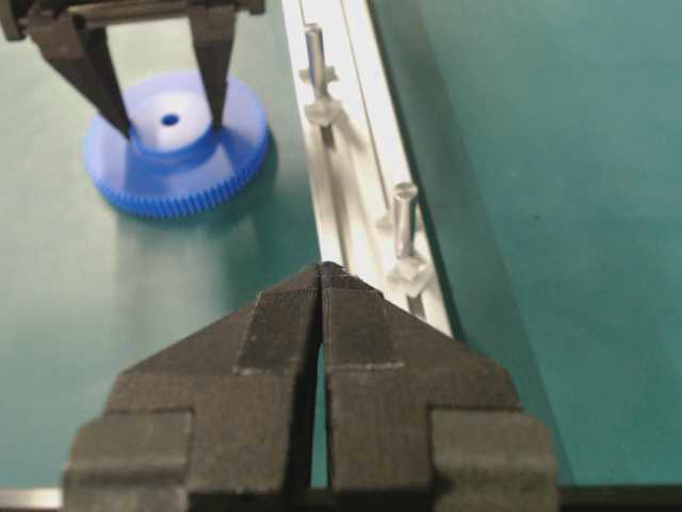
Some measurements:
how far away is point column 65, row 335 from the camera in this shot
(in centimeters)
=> 39.5
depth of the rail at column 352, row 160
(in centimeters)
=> 41.8
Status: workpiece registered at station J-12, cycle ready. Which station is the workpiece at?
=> Station J-12.
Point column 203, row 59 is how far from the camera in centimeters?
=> 36.7
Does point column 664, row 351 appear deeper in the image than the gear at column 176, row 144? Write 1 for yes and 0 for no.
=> 0
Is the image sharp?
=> No, it looks somewhat soft and slightly blurry.
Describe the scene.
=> A dark gripper reaches in from the bottom of the view over a green surface. Beyond it lies a silvery metal rail with upright pins, and at the upper left another dark gripper is at a blue toothed wheel.
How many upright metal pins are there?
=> Two.
